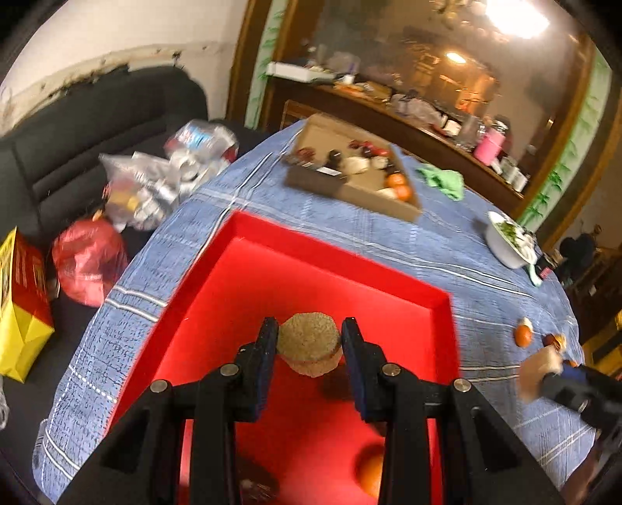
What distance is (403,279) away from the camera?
0.219 m

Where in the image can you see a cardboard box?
(352, 171)

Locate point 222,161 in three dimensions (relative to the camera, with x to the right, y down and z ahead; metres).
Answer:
(-0.310, -0.355, 0.756)

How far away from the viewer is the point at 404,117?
2.387 feet

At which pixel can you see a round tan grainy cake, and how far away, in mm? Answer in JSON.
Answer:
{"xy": [309, 342], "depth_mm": 112}

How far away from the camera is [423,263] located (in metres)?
0.290

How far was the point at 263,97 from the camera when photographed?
3.056ft

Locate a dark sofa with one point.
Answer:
[97, 128]

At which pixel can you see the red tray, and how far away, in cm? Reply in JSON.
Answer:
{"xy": [272, 233], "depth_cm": 21.6}

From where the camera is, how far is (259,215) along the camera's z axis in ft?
0.862

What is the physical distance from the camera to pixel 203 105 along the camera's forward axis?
0.871m

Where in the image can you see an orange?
(371,472)

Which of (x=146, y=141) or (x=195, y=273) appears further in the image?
(x=146, y=141)

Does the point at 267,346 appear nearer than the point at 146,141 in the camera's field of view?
Yes

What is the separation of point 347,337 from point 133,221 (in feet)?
2.341

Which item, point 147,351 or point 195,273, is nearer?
point 147,351

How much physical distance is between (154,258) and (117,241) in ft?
1.469

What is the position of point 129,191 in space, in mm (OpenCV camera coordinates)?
(-528, -205, 527)

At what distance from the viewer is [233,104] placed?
1.047m

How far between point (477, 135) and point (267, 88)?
0.931m

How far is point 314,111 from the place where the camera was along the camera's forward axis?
84.9 centimetres

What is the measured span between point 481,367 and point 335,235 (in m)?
0.241
